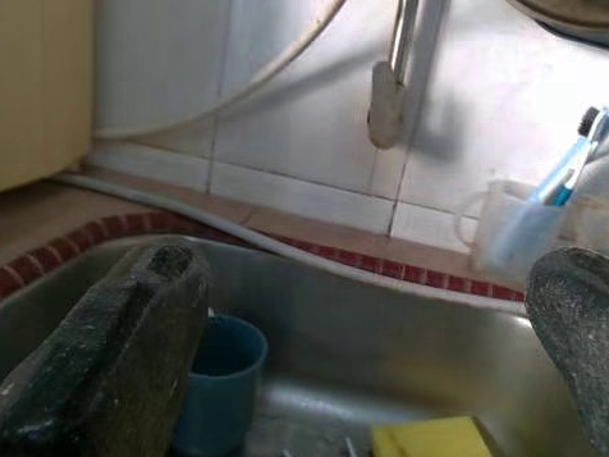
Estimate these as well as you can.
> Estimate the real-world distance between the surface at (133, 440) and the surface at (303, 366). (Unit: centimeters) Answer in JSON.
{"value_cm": 41.9}
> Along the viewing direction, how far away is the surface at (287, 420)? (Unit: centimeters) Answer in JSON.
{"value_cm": 46.7}
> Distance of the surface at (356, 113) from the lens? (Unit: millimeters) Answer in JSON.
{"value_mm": 488}
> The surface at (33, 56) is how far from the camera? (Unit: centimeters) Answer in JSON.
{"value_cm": 40.5}
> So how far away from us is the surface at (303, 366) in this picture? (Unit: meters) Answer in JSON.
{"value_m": 0.477}
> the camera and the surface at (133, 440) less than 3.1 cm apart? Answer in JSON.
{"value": false}
